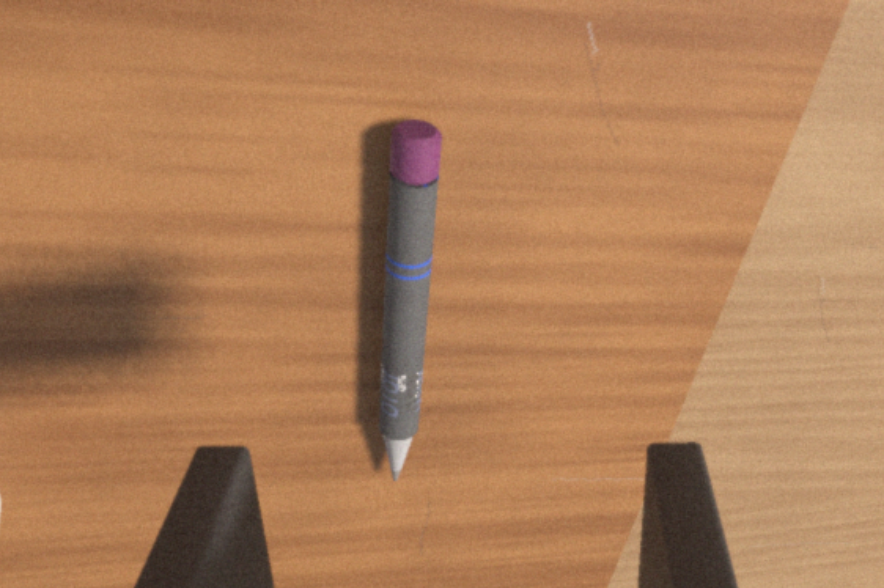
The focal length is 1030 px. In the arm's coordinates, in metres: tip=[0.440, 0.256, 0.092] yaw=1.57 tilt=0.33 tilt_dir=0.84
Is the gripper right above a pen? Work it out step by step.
Pen: pixel (408, 282)
Going straight down, the gripper lands at: (370, 208)
Gap right in the picture ≈ 0.005 m
Gap up in the picture ≈ -0.012 m
Picture right, in the arm's axes = (cos(yaw), sin(yaw)) = (cos(1.57), sin(1.57)) = (0.001, 1.000)
Picture up, in the arm's axes = (-sin(yaw), cos(yaw)) = (-1.000, 0.001)
Move = gap right × picture right + gap up × picture up = 0.005 × (0.001, 1.000) + (-0.012) × (-1.000, 0.001) = (0.012, 0.005) m
New position = tip + move = (0.440, 0.256) + (0.012, 0.005) = (0.452, 0.261) m
Length of the move = √(0.012² + 0.005²) = 0.013 m
Lined up (within 0.02 m)? 0.013 < 0.02, so yes
